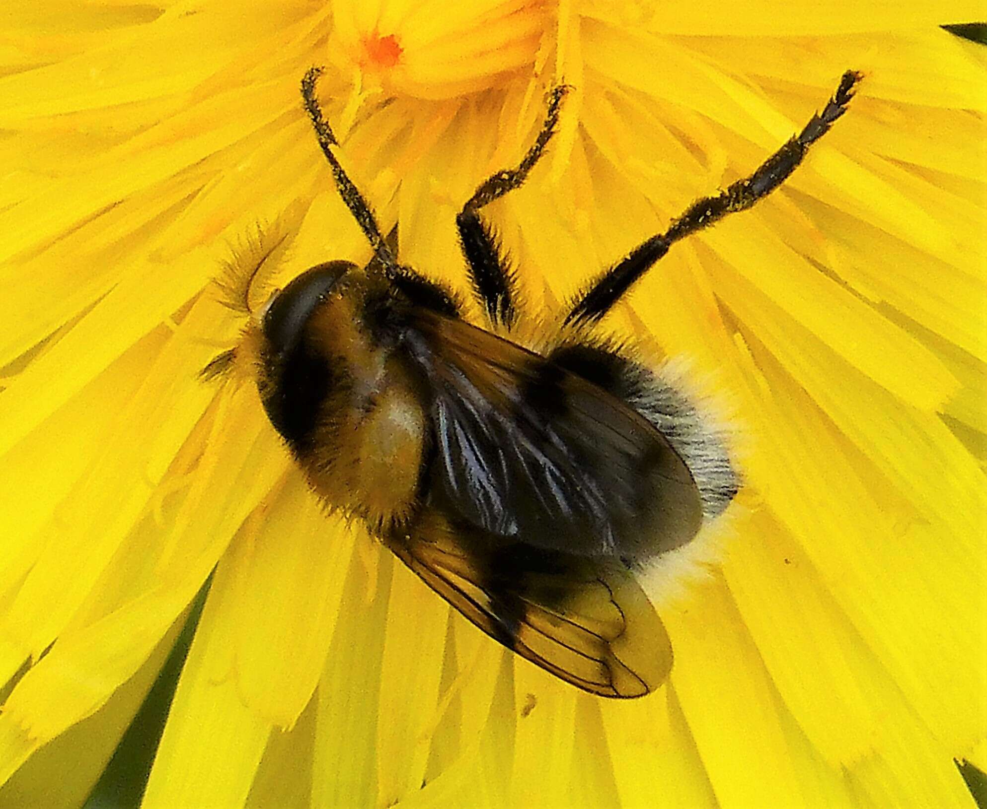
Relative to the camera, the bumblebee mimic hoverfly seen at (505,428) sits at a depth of 4.8 cm.
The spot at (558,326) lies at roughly 5.2 cm from the camera.
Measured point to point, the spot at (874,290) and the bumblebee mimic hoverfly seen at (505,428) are 1.1 cm apart.
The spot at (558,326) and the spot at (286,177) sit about 1.0 cm from each other.
